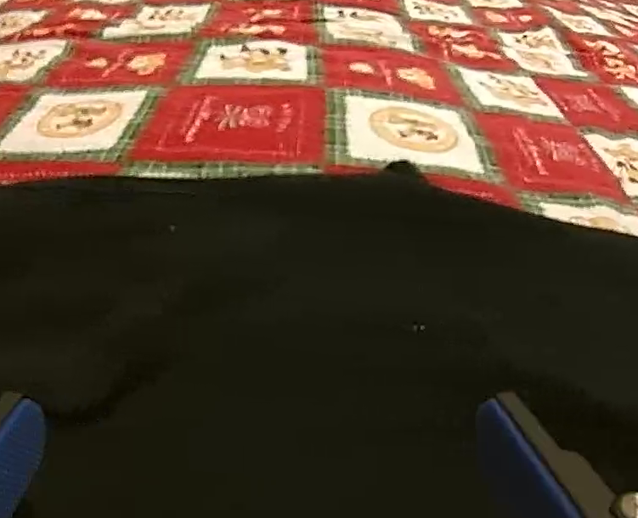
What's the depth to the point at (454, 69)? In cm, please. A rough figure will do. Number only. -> 39
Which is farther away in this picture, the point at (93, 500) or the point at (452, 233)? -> point at (452, 233)
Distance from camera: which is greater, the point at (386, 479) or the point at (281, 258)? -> point at (281, 258)
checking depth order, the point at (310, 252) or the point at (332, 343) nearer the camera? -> point at (332, 343)
